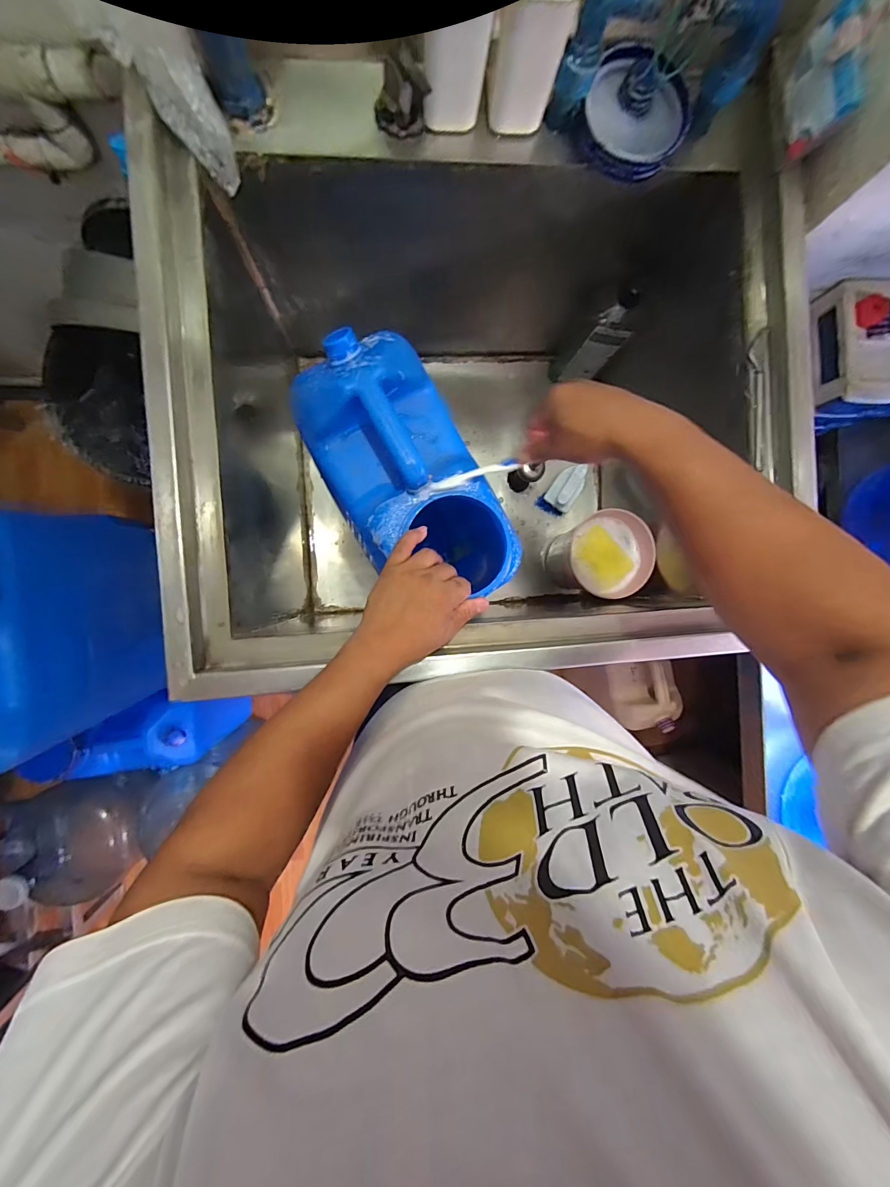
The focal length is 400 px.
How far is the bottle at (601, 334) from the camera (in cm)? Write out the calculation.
Edges: (637, 287), (554, 382)
Actual size ≈ 22.0 cm
Apparent size = √((637 − 554)² + (382 − 287)²) = 126 px
Distance from the camera = focal length × actual size / apparent size = 400 × 22.0 / 126 = 69.8 cm
